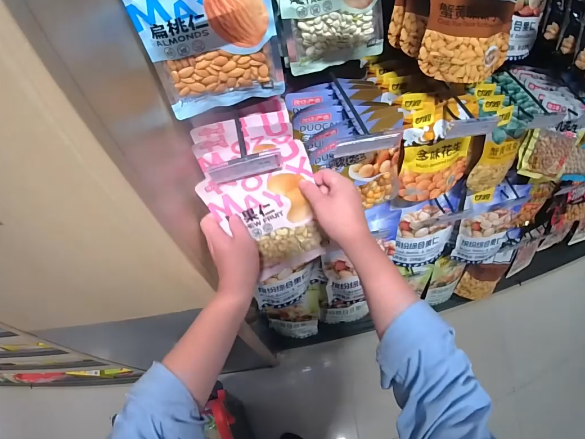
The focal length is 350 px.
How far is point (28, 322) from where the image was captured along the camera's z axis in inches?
19.30

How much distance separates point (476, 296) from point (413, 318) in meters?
1.096

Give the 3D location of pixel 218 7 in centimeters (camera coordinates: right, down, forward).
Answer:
(-7.7, -25.0, 34.3)

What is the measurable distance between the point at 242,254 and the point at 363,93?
360 mm

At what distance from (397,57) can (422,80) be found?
0.245 feet

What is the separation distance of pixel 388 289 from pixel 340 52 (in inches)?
14.22

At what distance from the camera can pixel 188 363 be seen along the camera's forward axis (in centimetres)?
36.6

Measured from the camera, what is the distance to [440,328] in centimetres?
38.3

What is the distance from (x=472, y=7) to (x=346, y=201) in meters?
0.347

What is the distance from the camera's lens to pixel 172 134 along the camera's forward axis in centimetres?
48.2

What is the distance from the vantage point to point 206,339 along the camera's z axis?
0.393 metres

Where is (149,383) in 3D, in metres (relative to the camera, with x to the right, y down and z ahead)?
(-0.155, 0.185, 0.330)

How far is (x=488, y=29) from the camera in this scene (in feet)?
1.301

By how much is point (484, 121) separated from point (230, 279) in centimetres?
45.6

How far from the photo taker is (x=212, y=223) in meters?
0.512

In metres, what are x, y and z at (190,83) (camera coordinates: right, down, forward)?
(-0.134, -0.188, 0.430)

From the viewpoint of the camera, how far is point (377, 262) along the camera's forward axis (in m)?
0.438

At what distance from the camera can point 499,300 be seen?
53.65 inches
